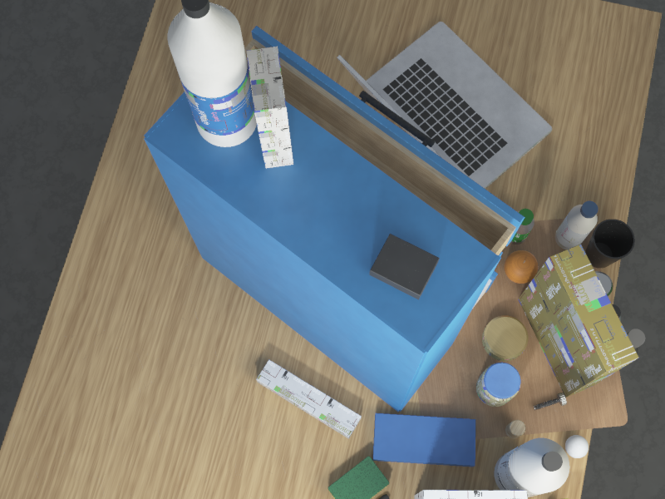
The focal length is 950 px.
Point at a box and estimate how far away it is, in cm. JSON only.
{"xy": [575, 322], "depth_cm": 159.5}
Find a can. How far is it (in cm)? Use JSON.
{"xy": [504, 338], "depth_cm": 182.1}
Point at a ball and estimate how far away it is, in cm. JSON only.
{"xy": [576, 447], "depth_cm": 175.3}
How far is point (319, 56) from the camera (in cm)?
204.2
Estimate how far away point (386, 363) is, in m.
1.49
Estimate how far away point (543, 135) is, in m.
1.97
